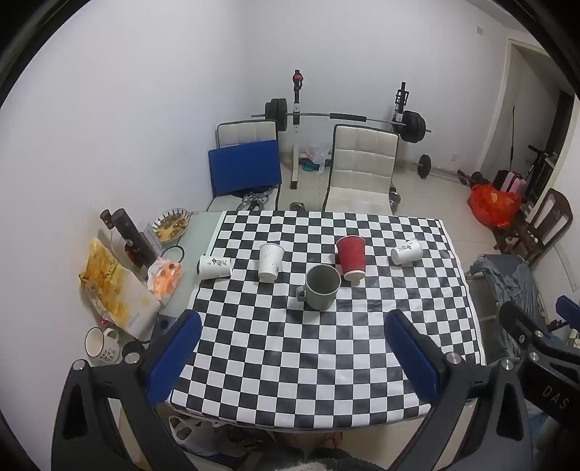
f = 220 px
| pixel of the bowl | [171, 225] |
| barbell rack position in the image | [344, 118] |
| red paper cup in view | Yes |
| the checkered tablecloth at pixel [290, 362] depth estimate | 0.484 metres |
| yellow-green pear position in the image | No yellow-green pear in view |
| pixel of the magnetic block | Not in this picture |
